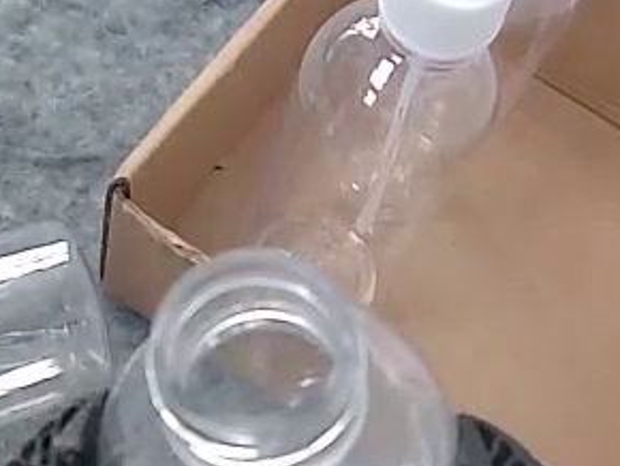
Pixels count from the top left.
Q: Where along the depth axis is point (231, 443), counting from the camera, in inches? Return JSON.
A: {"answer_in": 4.3}
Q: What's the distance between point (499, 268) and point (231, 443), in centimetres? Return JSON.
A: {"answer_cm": 20.1}
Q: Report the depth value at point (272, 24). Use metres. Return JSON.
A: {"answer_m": 0.260}
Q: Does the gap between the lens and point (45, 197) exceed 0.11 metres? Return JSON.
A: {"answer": true}
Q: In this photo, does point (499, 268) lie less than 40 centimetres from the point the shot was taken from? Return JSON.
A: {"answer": true}
